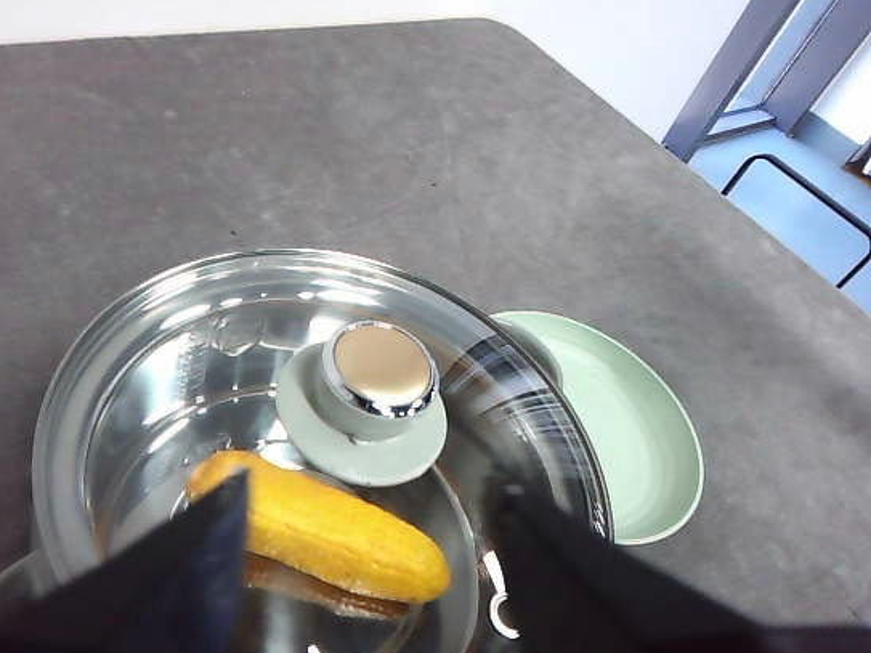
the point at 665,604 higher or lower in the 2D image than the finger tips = lower
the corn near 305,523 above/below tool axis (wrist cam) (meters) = down 0.102
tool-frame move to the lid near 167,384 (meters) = left 0.097 / down 0.068 / forward 0.205
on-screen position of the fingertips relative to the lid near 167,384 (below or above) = below
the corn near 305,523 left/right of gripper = left
